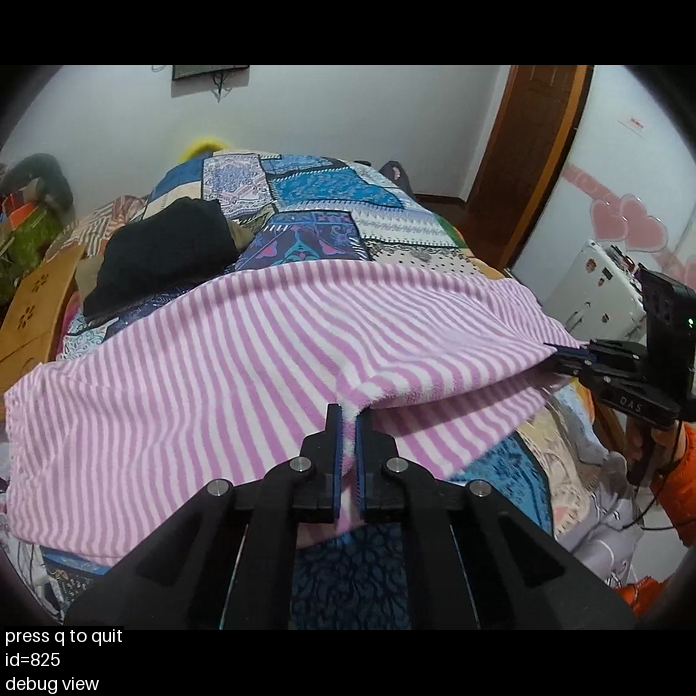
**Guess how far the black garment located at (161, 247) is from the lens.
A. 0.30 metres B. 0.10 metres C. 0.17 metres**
A

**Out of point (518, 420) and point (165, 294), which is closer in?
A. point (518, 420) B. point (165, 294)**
A

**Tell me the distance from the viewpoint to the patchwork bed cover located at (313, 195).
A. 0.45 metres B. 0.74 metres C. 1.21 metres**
A

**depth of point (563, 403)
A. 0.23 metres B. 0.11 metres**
A

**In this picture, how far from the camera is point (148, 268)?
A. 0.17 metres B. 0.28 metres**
B

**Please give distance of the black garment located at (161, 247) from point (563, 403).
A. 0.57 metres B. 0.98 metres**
A

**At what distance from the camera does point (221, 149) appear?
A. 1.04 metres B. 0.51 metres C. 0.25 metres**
A

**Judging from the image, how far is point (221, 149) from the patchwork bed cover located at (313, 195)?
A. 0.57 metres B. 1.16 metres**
B

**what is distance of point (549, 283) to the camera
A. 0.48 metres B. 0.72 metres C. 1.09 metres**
C

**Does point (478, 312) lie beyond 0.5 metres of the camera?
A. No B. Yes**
A

